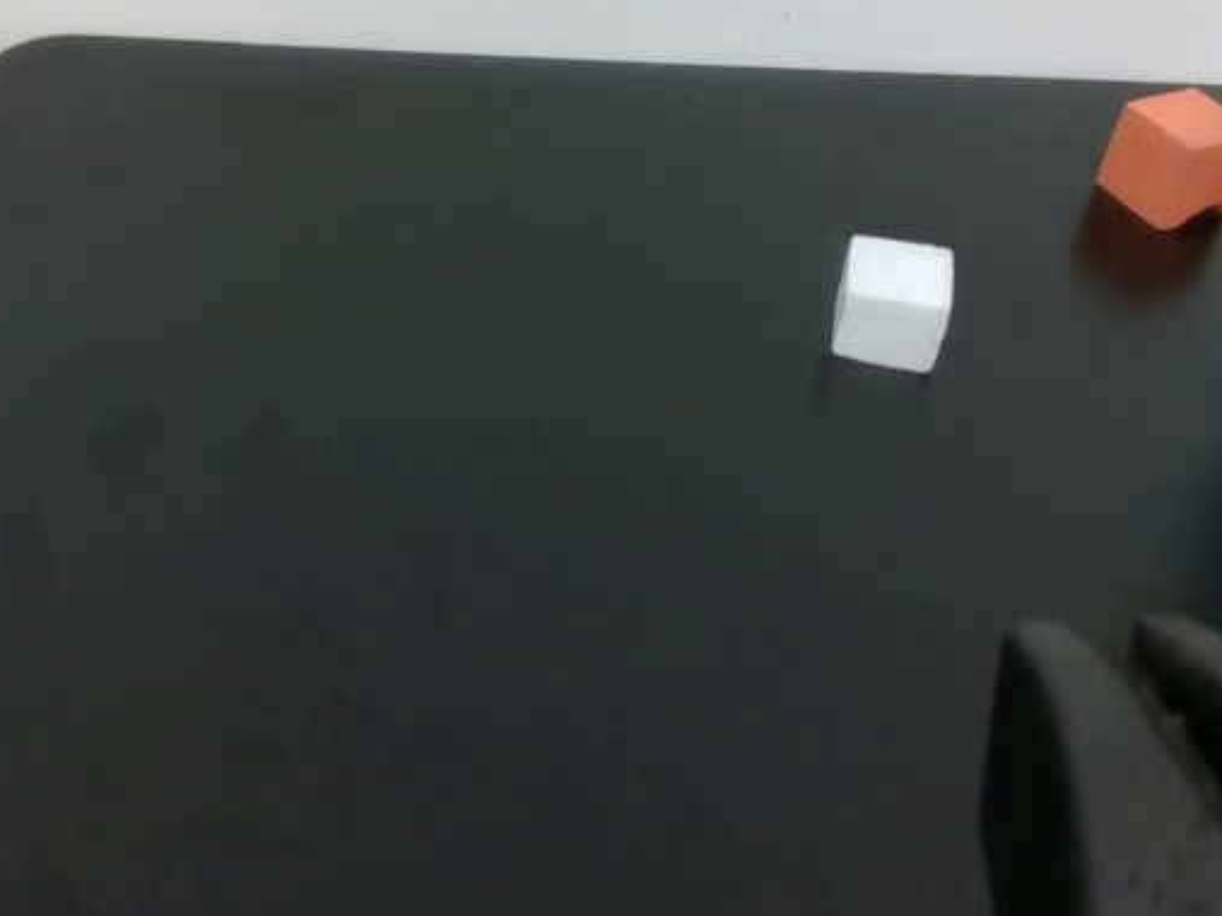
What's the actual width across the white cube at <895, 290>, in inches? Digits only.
1.3
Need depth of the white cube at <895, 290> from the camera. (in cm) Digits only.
46.4
